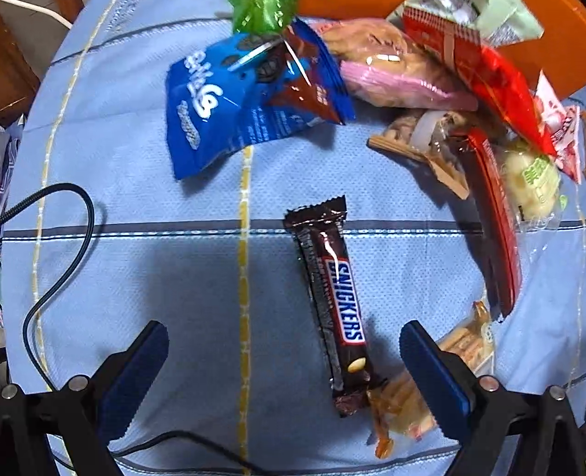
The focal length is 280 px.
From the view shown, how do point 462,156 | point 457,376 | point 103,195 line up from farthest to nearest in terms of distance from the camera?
point 103,195 → point 462,156 → point 457,376

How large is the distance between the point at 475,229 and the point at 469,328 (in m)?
0.064

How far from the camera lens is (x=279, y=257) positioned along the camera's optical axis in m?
0.150

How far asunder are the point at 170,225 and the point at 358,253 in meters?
0.105

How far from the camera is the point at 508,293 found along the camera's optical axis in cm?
13.8

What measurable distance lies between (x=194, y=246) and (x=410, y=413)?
147 mm

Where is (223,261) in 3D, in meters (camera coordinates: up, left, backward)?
(-0.013, 0.037, -0.148)

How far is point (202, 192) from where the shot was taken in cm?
15.1

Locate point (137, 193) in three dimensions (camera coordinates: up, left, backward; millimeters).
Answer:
(27, 91, -148)

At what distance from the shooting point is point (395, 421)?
121mm

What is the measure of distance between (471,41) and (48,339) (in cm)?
30.0

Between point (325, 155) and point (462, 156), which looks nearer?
point (462, 156)

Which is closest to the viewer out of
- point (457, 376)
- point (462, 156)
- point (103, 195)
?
point (457, 376)

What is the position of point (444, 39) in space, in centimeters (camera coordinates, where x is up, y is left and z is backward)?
(9.9, -7.6, -10.0)

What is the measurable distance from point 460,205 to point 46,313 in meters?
0.290

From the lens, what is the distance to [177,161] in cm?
12.2

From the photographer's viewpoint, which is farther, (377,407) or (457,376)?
(377,407)

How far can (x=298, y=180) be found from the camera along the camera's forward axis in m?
0.155

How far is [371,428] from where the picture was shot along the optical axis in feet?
0.466

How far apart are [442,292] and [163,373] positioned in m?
0.173

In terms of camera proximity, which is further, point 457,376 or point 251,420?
point 251,420

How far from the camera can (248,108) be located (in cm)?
12.8

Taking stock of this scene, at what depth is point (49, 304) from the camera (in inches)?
5.36
